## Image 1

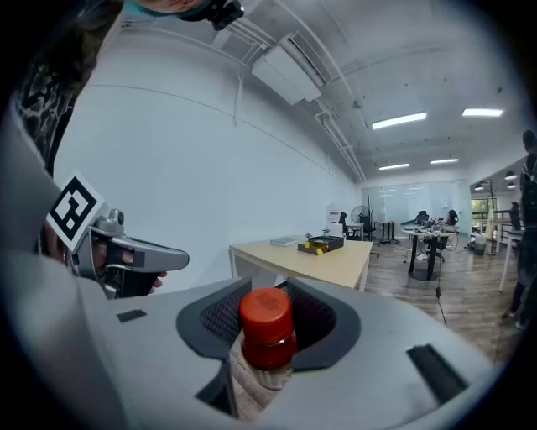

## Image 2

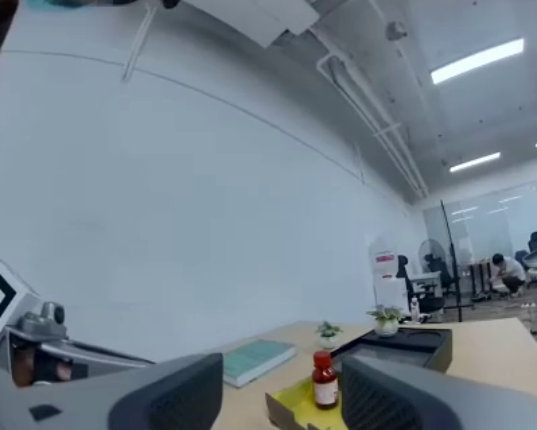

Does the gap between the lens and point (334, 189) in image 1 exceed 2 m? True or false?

true

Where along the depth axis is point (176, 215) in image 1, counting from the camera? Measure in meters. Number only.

0.91

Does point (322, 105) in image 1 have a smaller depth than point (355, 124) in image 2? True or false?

true

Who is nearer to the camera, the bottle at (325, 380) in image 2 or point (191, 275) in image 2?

bottle at (325, 380) in image 2

